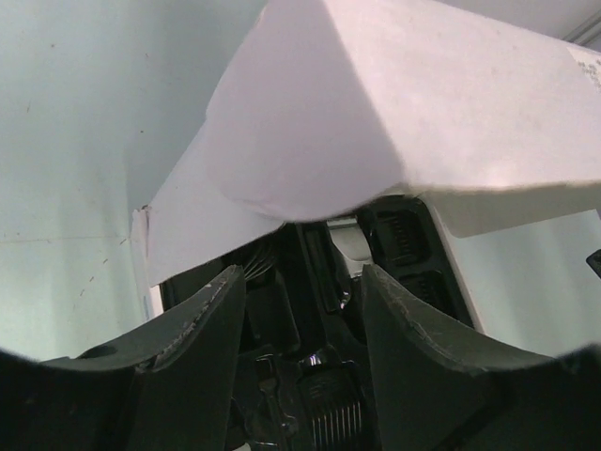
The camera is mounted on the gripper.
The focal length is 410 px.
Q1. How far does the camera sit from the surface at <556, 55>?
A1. Around 5.2 inches

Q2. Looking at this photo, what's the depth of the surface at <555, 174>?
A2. Around 3.7 inches

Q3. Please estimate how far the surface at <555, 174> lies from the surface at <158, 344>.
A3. Around 3.8 inches

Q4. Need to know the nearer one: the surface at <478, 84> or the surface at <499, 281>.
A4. The surface at <478, 84>

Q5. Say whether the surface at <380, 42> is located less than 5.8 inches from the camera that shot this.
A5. Yep

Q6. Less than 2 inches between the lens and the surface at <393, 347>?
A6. Nope

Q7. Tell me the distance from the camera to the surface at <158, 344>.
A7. Around 3.1 inches

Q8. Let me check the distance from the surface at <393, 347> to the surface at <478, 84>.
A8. Around 2.6 inches

